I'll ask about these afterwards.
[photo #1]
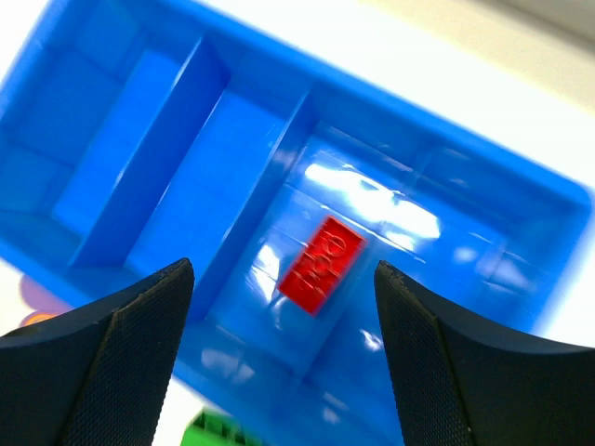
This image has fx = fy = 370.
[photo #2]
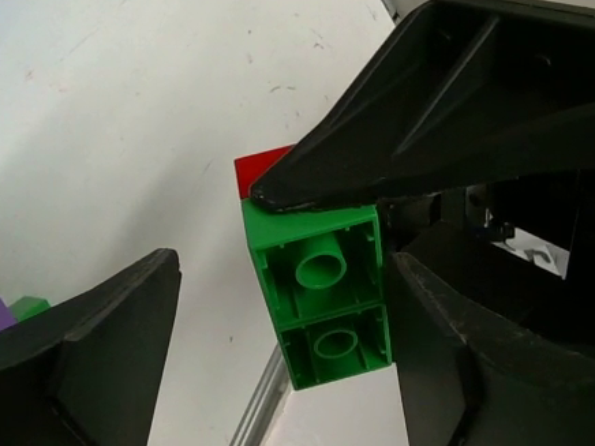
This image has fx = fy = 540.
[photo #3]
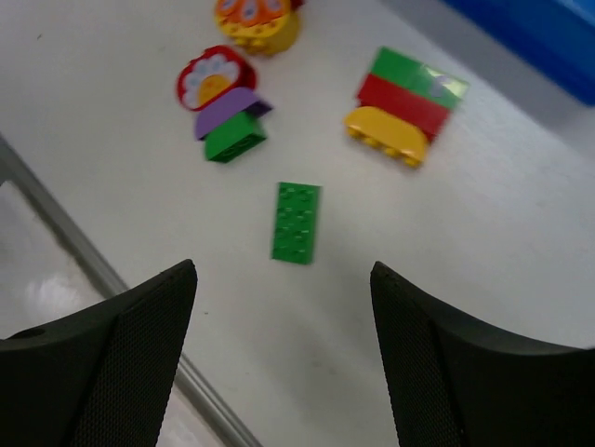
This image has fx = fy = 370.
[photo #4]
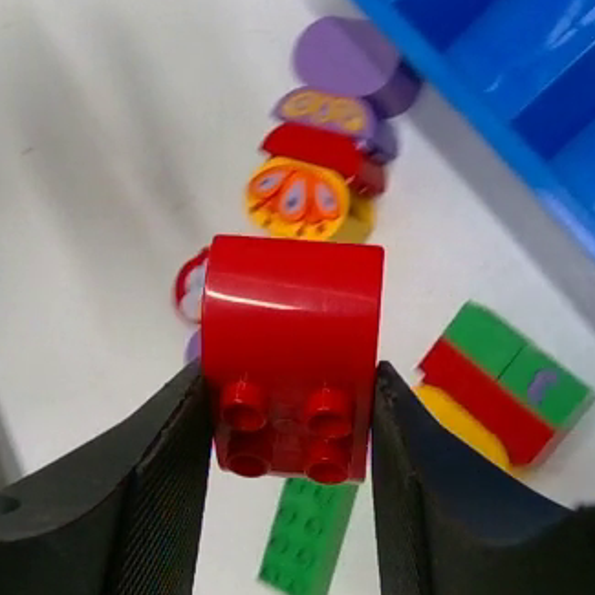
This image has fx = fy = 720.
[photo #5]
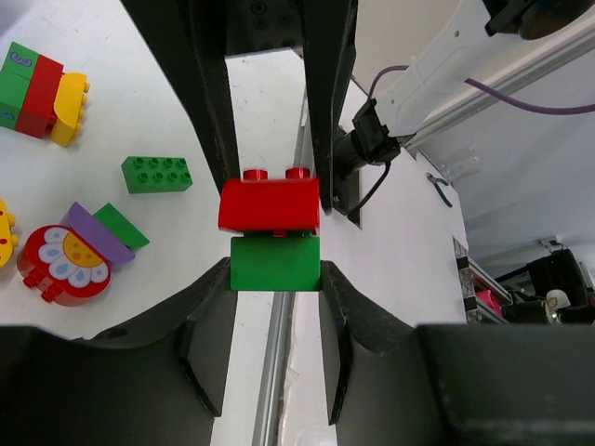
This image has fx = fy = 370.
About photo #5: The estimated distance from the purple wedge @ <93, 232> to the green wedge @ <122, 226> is 2.4 cm.
